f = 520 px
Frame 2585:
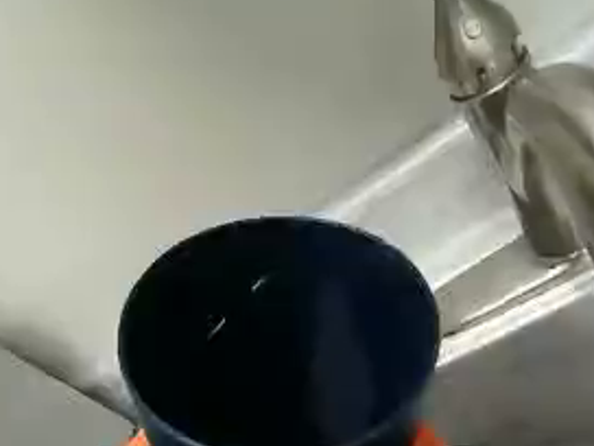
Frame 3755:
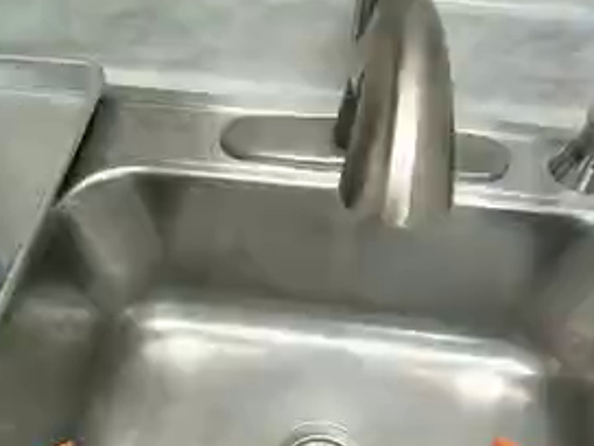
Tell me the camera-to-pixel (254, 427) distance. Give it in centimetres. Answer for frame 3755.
approx. 54.4 cm
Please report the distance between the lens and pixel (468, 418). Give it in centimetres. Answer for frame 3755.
approx. 55.0 cm
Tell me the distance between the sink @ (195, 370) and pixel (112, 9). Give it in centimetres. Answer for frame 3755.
approx. 36.6 cm
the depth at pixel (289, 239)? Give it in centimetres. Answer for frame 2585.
approx. 13.5 cm
